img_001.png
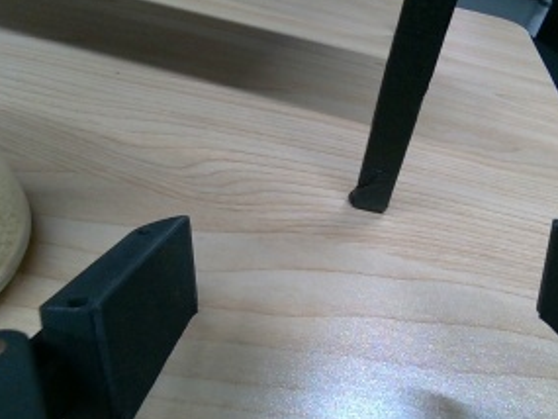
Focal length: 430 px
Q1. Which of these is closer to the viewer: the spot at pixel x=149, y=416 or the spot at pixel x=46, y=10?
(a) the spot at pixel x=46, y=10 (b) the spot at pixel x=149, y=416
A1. (b) the spot at pixel x=149, y=416

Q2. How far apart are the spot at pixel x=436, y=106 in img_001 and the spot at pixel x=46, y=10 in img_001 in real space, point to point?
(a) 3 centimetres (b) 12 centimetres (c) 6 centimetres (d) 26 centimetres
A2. (d) 26 centimetres

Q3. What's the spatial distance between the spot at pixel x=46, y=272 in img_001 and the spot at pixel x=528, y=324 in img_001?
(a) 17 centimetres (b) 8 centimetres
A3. (a) 17 centimetres

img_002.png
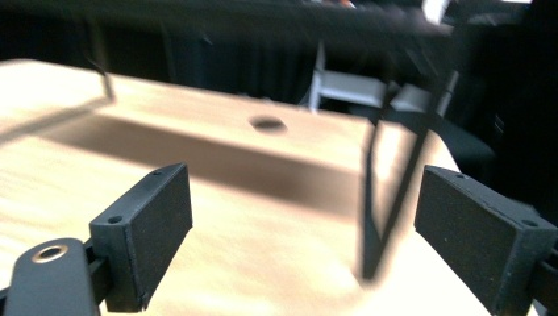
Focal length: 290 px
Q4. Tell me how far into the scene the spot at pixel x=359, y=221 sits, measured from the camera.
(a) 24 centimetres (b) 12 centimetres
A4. (a) 24 centimetres

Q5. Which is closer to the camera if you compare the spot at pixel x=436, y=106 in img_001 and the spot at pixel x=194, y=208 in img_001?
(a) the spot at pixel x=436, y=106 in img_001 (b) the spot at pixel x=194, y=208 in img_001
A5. (b) the spot at pixel x=194, y=208 in img_001

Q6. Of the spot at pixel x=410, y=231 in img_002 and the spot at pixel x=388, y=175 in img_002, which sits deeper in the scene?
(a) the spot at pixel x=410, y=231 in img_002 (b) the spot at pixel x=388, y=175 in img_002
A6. (b) the spot at pixel x=388, y=175 in img_002

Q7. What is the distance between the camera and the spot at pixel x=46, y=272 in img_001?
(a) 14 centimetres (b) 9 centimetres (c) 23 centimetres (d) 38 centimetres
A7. (a) 14 centimetres

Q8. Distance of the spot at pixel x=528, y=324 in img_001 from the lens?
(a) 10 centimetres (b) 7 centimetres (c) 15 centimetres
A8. (c) 15 centimetres

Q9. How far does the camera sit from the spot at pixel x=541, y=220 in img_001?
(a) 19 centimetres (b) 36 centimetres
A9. (a) 19 centimetres

